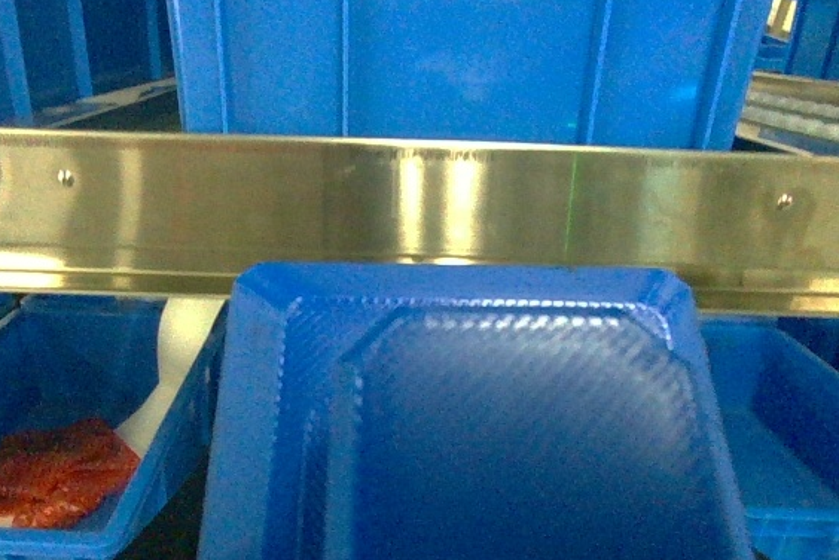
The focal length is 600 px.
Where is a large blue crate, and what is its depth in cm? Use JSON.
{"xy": [573, 18], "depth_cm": 31.4}
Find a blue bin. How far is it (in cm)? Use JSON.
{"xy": [51, 349], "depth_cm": 99.0}
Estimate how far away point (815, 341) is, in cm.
106.4
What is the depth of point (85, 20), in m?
0.467
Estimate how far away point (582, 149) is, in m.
0.318
